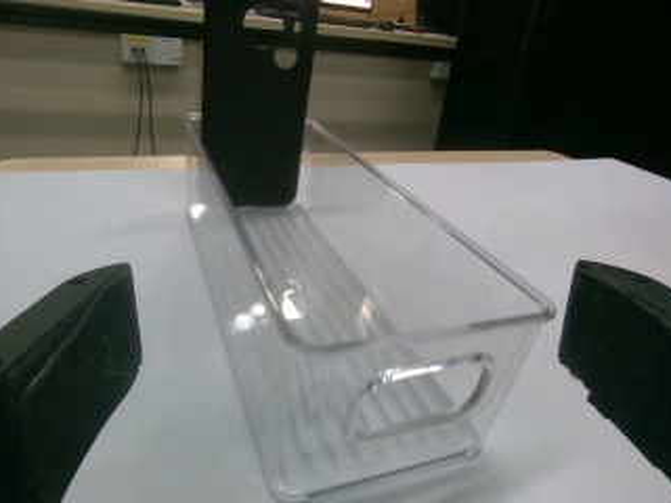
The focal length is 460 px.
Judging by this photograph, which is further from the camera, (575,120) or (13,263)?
(575,120)

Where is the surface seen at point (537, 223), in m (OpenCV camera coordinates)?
(0.189, -0.027, 0.440)

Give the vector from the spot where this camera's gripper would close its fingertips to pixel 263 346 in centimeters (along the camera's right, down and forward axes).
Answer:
(-2.7, 2.6, 4.3)

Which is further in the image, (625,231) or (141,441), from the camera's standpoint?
(625,231)

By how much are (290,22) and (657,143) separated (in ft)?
3.881

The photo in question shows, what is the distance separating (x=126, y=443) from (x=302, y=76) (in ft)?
0.863

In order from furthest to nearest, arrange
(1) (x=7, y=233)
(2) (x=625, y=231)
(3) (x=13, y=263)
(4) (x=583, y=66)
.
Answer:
(4) (x=583, y=66) > (2) (x=625, y=231) > (1) (x=7, y=233) > (3) (x=13, y=263)

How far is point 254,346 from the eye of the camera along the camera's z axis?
0.170 metres

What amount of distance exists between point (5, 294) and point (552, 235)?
16.51 inches

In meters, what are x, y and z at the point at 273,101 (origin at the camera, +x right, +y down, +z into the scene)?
(-0.046, -0.110, 0.330)

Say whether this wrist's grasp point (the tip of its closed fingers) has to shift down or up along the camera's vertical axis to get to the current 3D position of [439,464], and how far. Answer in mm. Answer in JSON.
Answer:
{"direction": "down", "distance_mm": 80}

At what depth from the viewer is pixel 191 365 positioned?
0.220 m

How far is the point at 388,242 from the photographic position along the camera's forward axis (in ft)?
0.853

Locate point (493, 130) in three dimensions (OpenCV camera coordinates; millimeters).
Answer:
(541, -415, 1600)

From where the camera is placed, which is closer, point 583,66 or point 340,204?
point 340,204

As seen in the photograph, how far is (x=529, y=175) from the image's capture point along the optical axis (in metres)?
0.569

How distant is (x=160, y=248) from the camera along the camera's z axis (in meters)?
0.303

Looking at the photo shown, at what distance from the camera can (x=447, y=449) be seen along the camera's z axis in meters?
0.188

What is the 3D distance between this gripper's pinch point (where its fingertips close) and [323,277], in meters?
0.185

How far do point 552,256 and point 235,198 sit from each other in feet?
0.855

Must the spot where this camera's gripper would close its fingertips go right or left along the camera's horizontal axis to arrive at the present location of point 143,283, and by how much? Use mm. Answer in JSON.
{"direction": "left", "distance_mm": 119}

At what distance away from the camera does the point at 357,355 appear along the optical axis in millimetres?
137

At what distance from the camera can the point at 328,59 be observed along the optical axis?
162.8cm

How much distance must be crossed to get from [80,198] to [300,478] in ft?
0.938

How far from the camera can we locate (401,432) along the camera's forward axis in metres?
0.166

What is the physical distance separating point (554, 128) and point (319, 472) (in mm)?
1503

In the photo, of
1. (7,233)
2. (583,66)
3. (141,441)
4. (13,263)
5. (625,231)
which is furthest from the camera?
(583,66)
